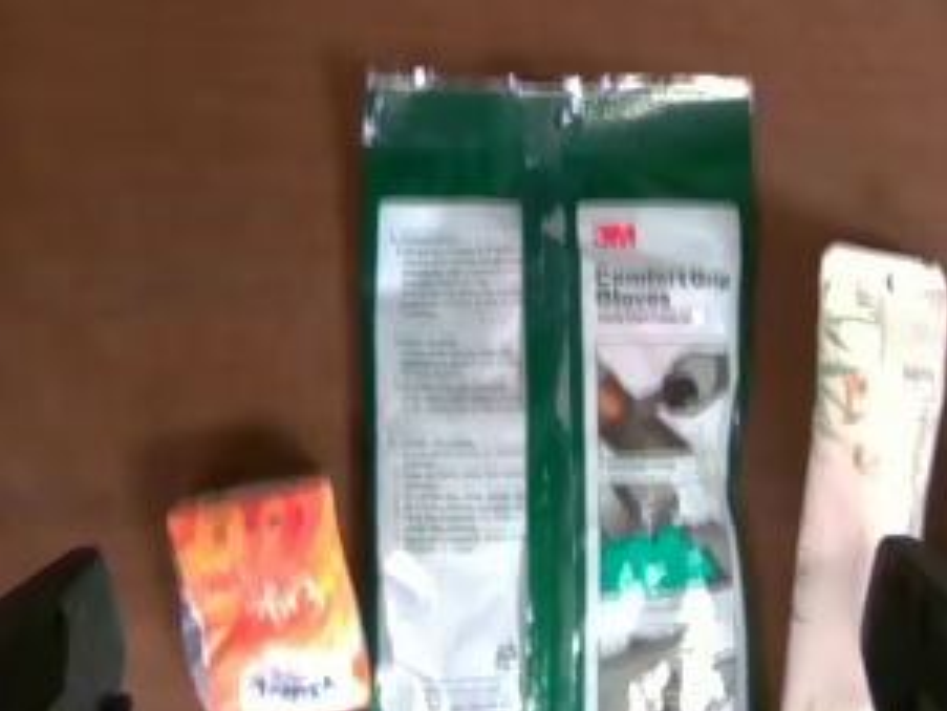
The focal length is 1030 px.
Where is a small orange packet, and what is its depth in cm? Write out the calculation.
Pixel: (268, 602)
Edges: (183, 622), (349, 589)
Size in pixels = sqrt((349 - 183)^2 + (622 - 589)^2) = 169 px
Real size: about 5.5 cm
Distance from the camera = focal length * real size / size in pixels = 1030 * 5.5 / 169 = 33.5 cm
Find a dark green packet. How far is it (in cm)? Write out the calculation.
Pixel: (555, 190)
Edges: (369, 437), (737, 437)
Size in pixels = 737 - 369 = 368 px
Real size: about 12.8 cm
Distance from the camera = focal length * real size / size in pixels = 1030 * 12.8 / 368 = 35.8 cm
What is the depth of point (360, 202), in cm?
36.5
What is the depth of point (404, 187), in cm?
36.2
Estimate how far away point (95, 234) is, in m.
0.35
